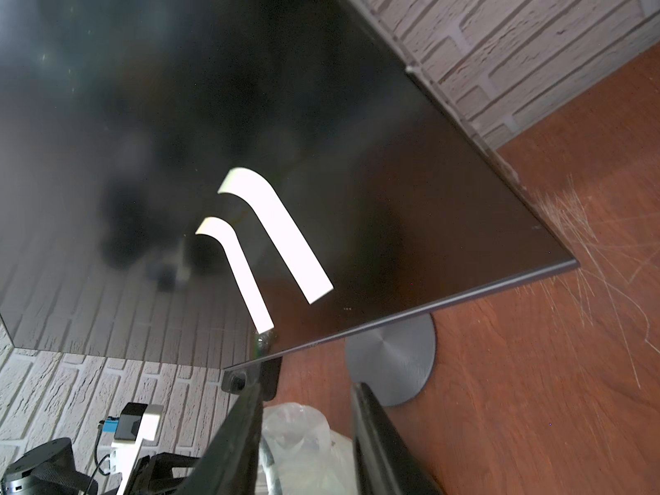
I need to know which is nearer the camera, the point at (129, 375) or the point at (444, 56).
The point at (444, 56)
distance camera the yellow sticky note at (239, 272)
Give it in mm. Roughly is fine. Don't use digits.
One hundred sixty-four millimetres
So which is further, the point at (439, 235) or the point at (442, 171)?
The point at (439, 235)
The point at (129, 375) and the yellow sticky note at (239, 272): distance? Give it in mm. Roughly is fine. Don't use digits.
Seven hundred ninety-six millimetres
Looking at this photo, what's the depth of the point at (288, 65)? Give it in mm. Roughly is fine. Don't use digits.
Ninety-four millimetres
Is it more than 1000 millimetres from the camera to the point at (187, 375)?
No
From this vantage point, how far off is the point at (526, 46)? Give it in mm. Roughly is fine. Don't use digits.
Three hundred ninety-four millimetres
